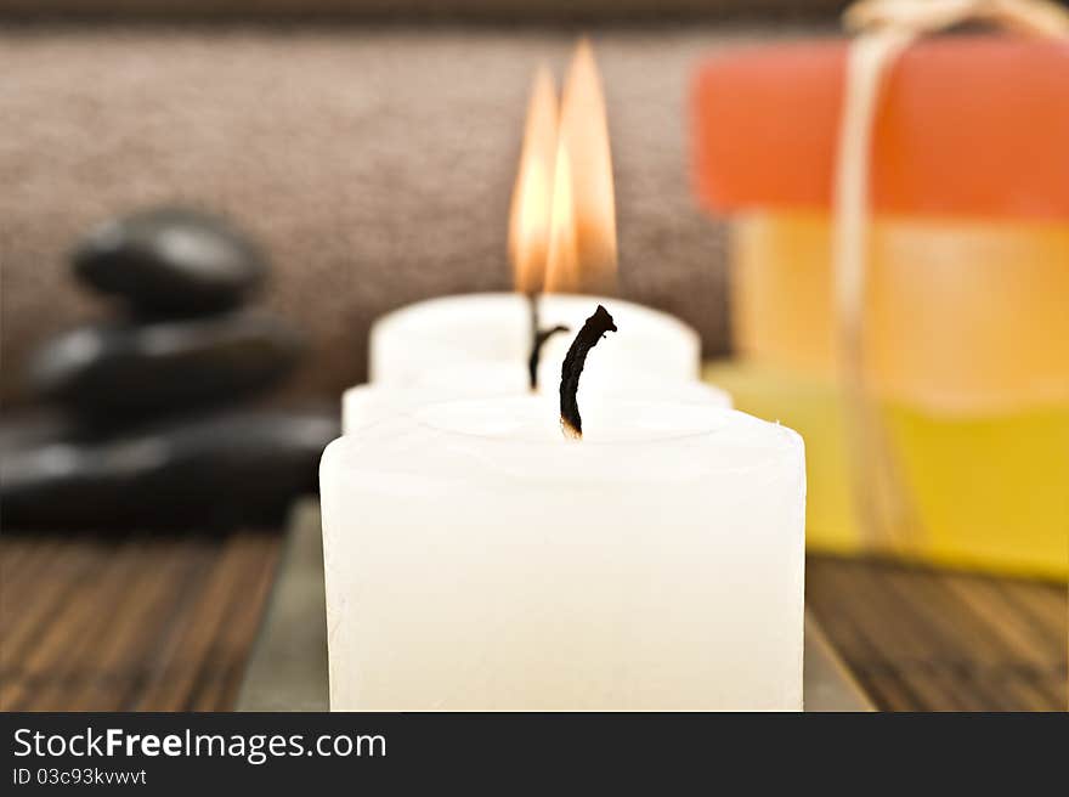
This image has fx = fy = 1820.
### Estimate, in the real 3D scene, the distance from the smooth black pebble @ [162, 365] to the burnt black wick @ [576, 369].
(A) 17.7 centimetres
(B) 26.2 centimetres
A

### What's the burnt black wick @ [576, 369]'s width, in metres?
0.002 metres

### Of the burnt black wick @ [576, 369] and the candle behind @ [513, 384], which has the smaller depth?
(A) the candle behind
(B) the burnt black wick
B

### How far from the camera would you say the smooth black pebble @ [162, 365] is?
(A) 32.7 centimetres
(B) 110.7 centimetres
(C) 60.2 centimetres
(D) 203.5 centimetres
A

